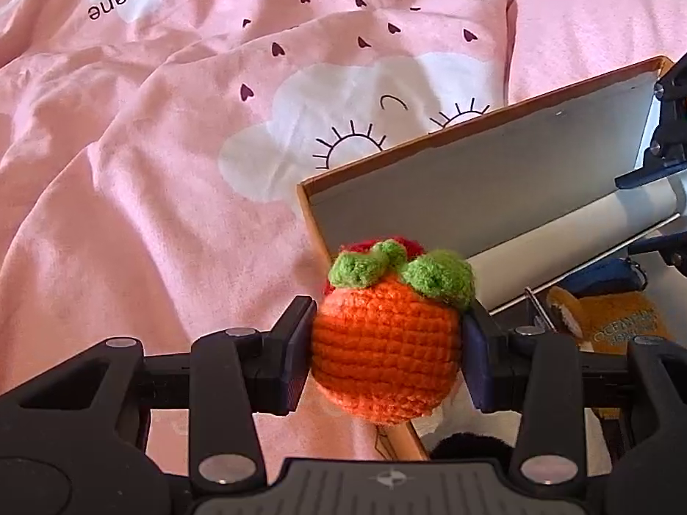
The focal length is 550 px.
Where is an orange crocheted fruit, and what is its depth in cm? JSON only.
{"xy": [386, 346], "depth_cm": 11.7}
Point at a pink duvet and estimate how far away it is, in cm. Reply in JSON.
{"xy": [84, 117], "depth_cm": 33.1}
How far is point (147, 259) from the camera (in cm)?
27.2
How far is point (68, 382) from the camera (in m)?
0.078
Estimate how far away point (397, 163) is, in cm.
20.4
